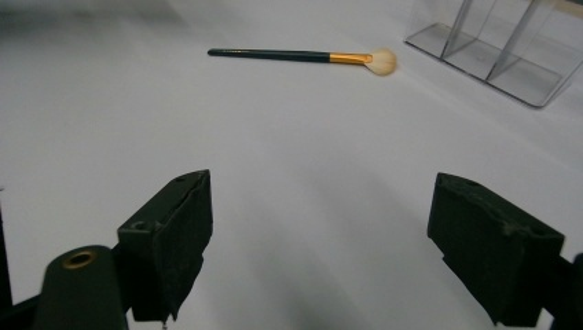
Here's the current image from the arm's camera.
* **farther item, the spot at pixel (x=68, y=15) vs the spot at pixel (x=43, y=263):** spot at pixel (x=68, y=15)
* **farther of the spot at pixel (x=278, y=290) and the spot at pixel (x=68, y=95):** spot at pixel (x=68, y=95)
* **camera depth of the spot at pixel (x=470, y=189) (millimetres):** 84
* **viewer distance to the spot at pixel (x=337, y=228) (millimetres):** 161
